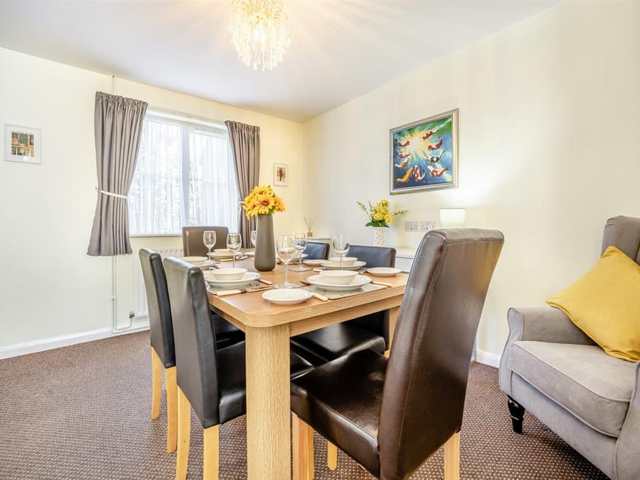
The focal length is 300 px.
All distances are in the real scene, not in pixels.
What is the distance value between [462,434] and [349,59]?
284 cm

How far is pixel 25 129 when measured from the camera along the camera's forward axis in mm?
2538

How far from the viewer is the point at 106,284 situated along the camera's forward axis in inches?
115

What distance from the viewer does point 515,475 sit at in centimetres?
126

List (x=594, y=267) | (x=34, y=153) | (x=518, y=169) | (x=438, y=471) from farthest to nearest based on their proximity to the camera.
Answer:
(x=34, y=153) → (x=518, y=169) → (x=594, y=267) → (x=438, y=471)

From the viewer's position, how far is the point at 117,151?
9.41 ft

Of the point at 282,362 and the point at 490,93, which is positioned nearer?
the point at 282,362

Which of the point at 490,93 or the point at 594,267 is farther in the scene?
the point at 490,93

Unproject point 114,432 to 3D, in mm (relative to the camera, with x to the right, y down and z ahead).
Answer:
(-1054, 991, 1559)

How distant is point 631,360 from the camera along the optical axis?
124 centimetres

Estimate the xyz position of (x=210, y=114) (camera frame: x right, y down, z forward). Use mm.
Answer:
(-1263, -1451, 3509)

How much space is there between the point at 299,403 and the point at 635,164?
87.2 inches

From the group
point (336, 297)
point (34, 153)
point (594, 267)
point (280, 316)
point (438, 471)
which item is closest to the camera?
point (280, 316)

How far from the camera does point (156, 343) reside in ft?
4.86

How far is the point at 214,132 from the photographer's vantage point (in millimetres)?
3609

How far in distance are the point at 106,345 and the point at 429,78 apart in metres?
3.79

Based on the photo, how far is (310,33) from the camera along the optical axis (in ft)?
7.44

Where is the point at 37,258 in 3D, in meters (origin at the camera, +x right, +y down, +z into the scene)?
(-2.42, 0.16, 2.61)

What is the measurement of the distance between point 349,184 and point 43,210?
294 cm

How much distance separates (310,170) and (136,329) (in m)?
2.78

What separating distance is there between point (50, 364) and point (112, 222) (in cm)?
124

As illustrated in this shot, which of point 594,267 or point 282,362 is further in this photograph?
point 594,267

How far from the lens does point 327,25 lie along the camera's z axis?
7.15 feet
